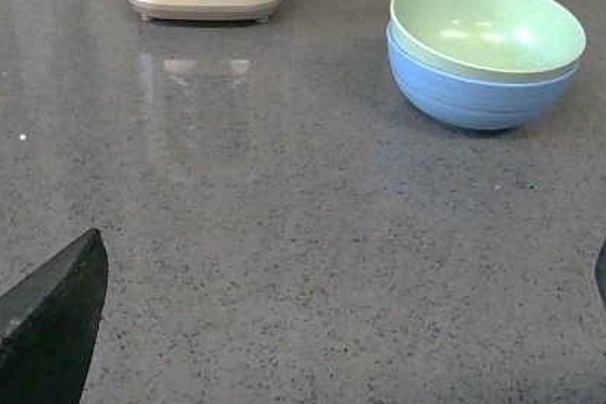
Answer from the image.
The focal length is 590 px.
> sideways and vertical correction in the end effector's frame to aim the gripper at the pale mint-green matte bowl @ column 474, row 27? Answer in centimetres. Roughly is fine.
Move 14 cm to the right and 10 cm down.
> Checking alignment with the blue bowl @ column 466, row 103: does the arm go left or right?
Going by the photo, right.
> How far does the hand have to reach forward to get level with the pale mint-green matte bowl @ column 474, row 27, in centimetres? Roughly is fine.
Approx. 39 cm.
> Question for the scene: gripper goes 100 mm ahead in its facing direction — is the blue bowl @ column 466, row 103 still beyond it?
Yes.
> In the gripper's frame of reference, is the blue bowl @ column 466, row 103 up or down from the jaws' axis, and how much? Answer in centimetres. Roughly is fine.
For the arm to point straight at the blue bowl @ column 466, row 103, its up/down shift in the tool frame is 11 cm down.
